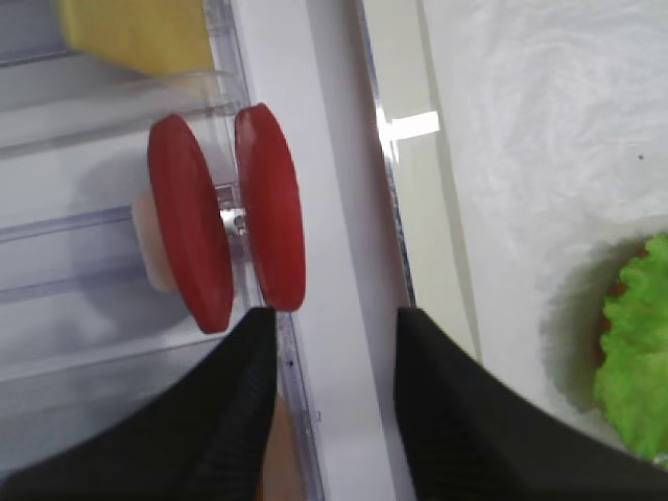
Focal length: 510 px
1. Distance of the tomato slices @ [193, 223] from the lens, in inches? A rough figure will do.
Roughly 7 inches.
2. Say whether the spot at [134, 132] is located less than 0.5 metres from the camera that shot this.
Yes.
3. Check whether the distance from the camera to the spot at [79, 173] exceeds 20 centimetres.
Yes.
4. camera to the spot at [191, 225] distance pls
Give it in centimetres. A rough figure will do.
Roughly 18 centimetres.
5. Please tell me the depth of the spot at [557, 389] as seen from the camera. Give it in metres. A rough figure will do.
Roughly 0.26 metres.
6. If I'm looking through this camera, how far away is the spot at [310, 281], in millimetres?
Roughly 250 millimetres.
